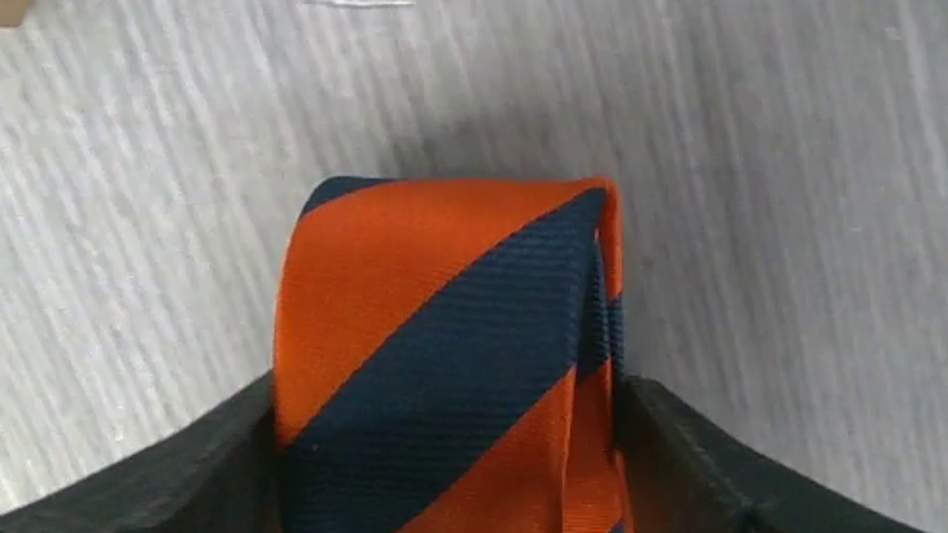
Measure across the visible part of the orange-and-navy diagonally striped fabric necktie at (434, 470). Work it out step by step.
True size ≈ 5.1 cm
Endpoints: (280, 483), (615, 456)
Size in the image = √((615 − 280)² + (483 − 456)²) = 336 px
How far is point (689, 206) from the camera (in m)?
0.14
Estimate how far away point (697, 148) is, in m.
0.14
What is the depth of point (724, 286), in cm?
14.5
